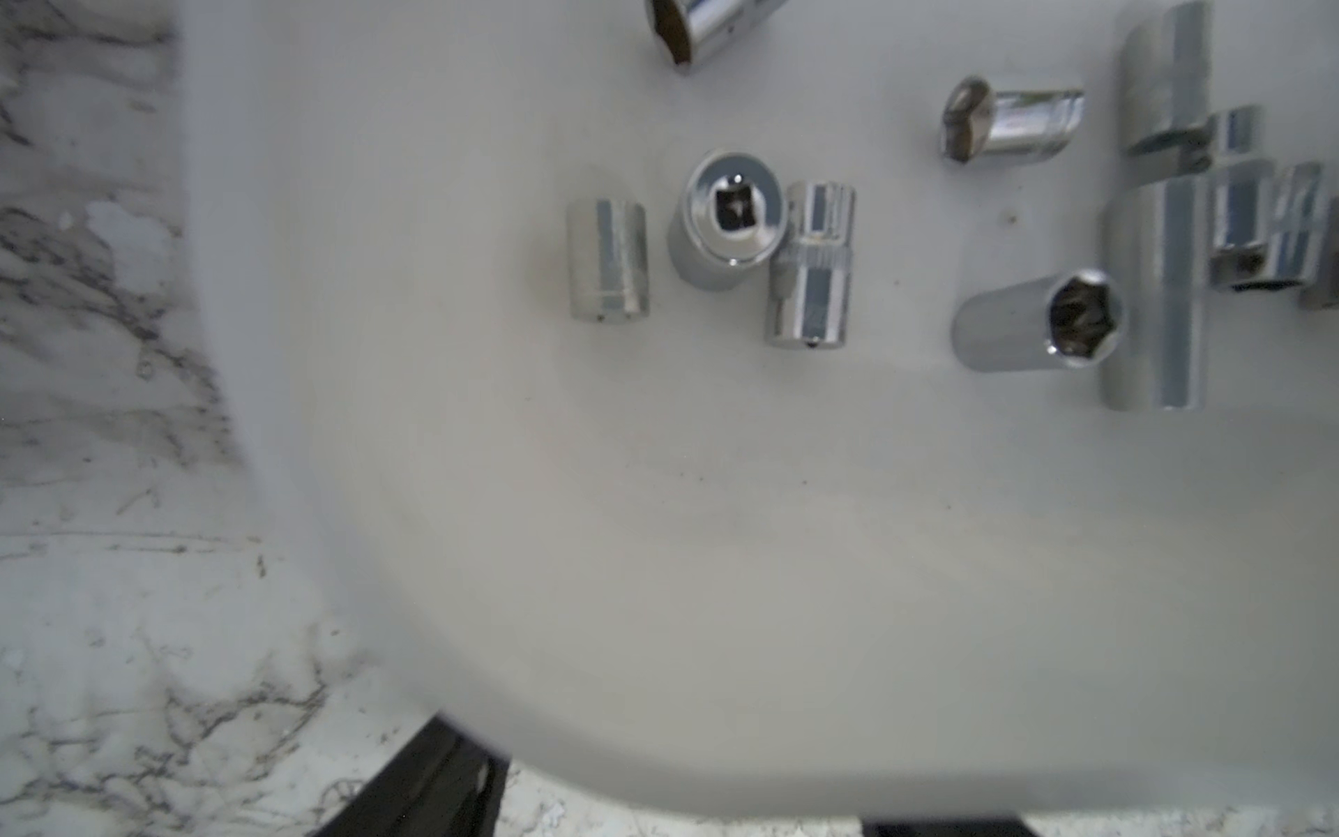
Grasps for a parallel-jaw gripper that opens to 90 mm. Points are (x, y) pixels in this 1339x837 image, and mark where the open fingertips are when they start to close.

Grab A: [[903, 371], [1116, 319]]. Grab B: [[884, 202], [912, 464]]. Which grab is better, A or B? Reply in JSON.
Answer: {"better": "A", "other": "misses"}

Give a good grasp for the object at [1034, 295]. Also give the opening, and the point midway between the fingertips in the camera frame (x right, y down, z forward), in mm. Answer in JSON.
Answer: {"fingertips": [[1007, 232], [1012, 421]], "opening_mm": 39, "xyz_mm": [75, -21, 106]}

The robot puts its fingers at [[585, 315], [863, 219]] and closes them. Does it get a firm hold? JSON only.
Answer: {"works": false, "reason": "blocked"}

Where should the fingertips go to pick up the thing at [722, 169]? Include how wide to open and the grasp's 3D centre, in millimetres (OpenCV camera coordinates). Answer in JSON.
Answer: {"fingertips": [[637, 163], [796, 302]], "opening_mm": 42, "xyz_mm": [9, -37, 98]}

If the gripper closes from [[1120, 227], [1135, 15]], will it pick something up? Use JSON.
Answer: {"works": false, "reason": "misses"}

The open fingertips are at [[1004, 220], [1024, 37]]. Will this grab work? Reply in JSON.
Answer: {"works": true}

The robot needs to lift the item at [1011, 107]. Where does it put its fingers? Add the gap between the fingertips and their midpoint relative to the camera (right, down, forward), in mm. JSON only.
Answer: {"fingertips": [[999, 222], [1006, 32]], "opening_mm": 38, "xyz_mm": [73, -62, 104]}

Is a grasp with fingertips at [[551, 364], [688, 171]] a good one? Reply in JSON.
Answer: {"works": false, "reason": "blocked"}

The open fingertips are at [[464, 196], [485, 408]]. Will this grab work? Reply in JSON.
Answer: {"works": false, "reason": "misses"}

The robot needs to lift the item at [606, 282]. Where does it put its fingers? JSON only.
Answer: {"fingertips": [[534, 94], [671, 426]]}

